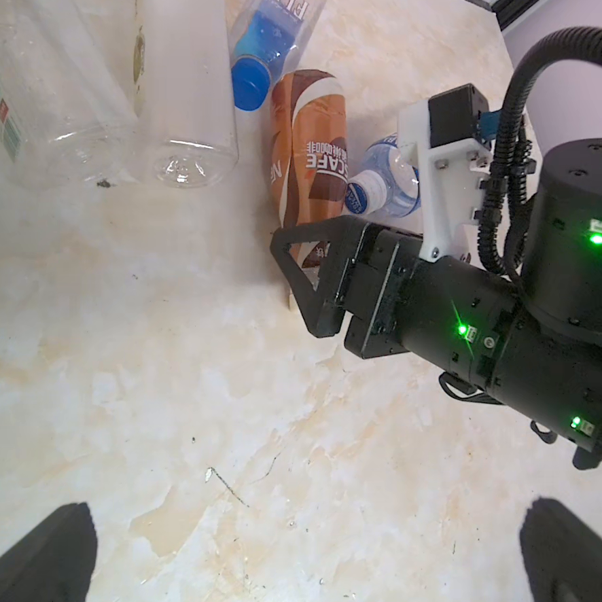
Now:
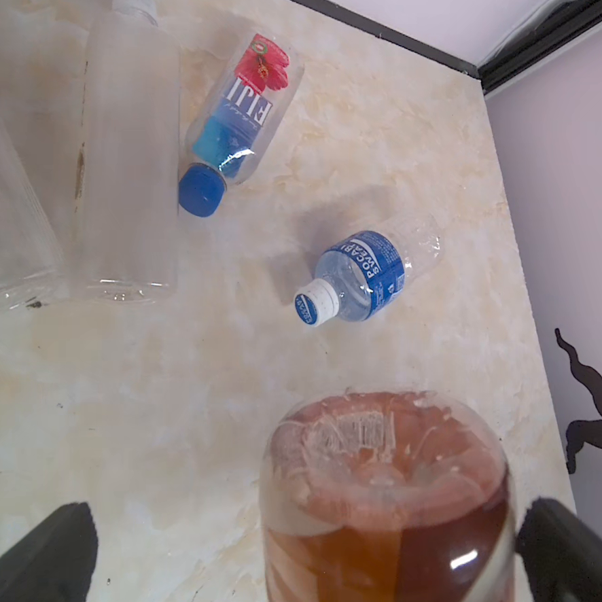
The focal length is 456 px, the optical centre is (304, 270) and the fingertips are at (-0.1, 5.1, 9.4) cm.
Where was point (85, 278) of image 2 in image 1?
[154, 139]
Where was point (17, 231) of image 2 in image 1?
[92, 85]
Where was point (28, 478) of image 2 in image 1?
[112, 339]
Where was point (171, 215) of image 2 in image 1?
[226, 97]
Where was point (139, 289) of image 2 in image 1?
[200, 165]
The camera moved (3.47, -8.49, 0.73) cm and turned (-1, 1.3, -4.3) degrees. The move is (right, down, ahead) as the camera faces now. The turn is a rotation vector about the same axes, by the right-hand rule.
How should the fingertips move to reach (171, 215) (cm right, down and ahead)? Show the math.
Same point in image 1: (226, 97)
Lens distortion: small
With the camera's turn undone = (226, 97) rotated by (1, -1.3, 4.3) degrees = (228, 81)
Shift in y = 81 - 215 = -134 px
Pixels from centre = 81 - 270 = -189 px
Depth = (focal length * move down - pixels from centre * move ahead) / shift = (456 * (-8.49) - (-189) * 0.73) / (-134) = (-3871.44 - (-137.97)) / (-134) = -3733.47 / (-134) = 27.9 cm
Right of the camera ~ -8.1 cm
Down from the camera ~ -3.2 cm
Offset = (right, down, depth) - fingertips = (-8.1, -3.2, 27.9) - (-0.1, 5.1, 9.4) = (-8.0, -8.3, 18.5) cm
Between the fingers? no
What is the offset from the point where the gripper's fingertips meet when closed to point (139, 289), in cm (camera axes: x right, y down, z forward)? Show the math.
Same point in image 1: (200, 165)
Lens distortion: small
With the camera's turn undone = (200, 165) rotated by (1, -1.3, 4.3) degrees = (197, 148)
Shift in y = 148 - 289 = -141 px
Pixels from centre = 148 - 270 = -122 px
Depth = (focal length * move down - pixels from centre * move ahead) / shift = (456 * (-8.49) - (-122) * 0.73) / (-141) = (-3871.44 - (-89.06)) / (-141) = -3782.38 / (-141) = 26.8 cm
Right of the camera = (x - centre x) * depth / focal length = (139 - 304) * 26.8 / 456 = -9.7 cm
Down from the camera = (y - centre y) * depth / focal length = (289 - 270) * 26.8 / 456 = 1.1 cm
Offset = (right, down, depth) - fingertips = (-9.7, 1.1, 26.8) - (-0.1, 5.1, 9.4) = (-9.6, -4.0, 17.4) cm
Between the fingers? no
